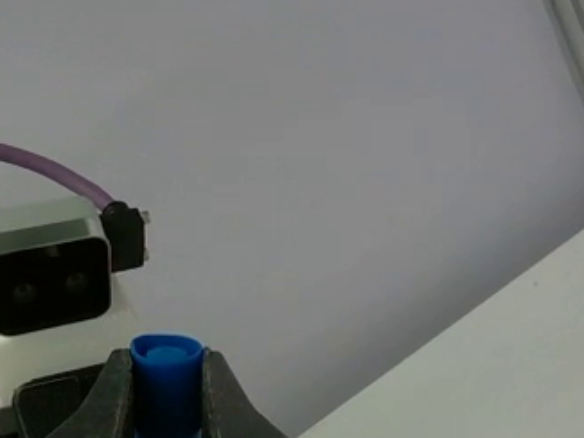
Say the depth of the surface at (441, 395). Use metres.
Around 0.715 m.
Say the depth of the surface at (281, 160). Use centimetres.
It's 78.3 cm away.
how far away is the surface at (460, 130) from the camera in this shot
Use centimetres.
85.7 cm, roughly.
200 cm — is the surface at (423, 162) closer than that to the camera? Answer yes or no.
Yes.
